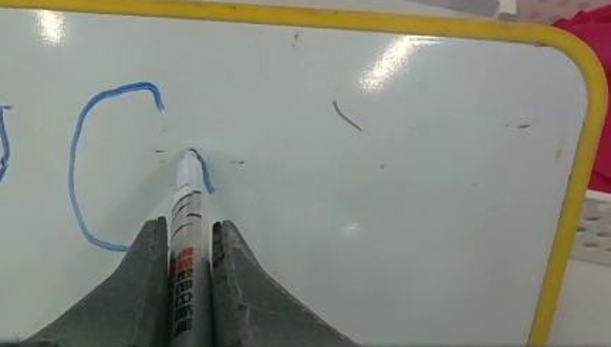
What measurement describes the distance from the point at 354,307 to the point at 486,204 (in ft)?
0.195

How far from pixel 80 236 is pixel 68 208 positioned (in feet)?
0.039

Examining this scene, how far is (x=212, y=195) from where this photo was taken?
0.215 metres

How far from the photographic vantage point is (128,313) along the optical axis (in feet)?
0.281

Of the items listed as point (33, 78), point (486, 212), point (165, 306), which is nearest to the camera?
point (165, 306)

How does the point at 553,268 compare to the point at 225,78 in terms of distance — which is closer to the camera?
the point at 225,78

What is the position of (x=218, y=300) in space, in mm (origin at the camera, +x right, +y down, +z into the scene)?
(-15, 22, 105)

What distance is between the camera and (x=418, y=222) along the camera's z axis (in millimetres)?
223

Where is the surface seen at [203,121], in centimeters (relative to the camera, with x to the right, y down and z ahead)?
(-3.5, -1.8, 20.7)

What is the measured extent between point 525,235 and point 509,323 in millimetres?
35

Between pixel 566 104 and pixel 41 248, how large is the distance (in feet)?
0.619

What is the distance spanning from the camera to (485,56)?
20.6 cm

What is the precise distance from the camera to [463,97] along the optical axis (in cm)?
21.0

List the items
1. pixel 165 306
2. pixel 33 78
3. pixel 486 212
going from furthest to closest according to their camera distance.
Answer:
1. pixel 486 212
2. pixel 33 78
3. pixel 165 306

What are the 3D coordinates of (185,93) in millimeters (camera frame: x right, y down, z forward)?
(-41, -27, 203)

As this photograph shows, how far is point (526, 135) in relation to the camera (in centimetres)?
21.5

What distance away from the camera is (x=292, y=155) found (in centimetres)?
21.3

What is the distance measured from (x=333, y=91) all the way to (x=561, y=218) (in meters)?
0.088

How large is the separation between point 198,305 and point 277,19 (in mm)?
116

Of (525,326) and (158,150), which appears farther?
(525,326)

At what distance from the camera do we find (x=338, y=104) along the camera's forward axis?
208mm

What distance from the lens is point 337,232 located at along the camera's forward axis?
0.733 feet

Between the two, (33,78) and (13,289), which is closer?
(33,78)
